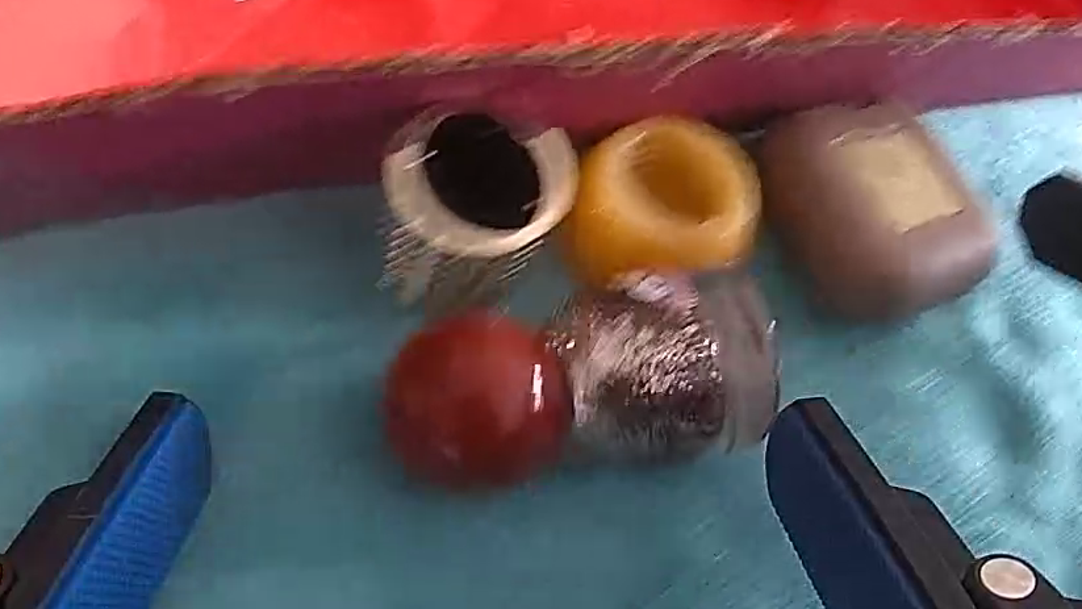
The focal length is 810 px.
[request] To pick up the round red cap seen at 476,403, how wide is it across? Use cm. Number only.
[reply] 2.5
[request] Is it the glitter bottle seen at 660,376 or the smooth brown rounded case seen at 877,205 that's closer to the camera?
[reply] glitter bottle
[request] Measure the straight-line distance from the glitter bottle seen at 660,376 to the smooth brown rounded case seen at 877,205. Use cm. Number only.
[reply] 6.6
